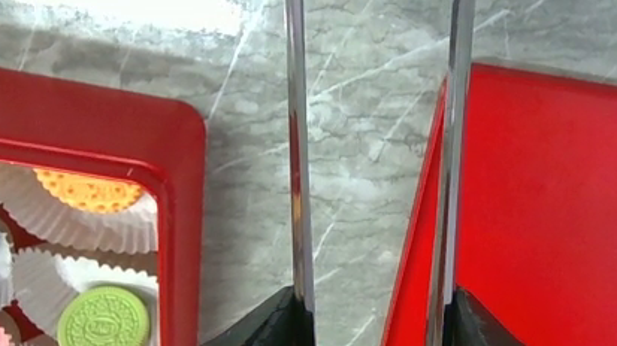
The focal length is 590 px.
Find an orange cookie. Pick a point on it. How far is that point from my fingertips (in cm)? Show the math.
Where the fingertips would meet: at (373, 302), depth ≈ 14.9 cm
Orange cookie: at (90, 194), depth ≈ 26.7 cm
Forward = object depth - fingertip depth = 26.7 - 14.9 = 11.8 cm
Right of the fingertips ≈ -13.4 cm
Down from the fingertips ≈ -3.4 cm
Total distance = √(forward² + right² + down²) = √(11.8² + (-13.4)² + (-3.4)²) = 18.2 cm
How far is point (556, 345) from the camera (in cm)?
35.9
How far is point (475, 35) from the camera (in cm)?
24.5
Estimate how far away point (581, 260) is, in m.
0.32
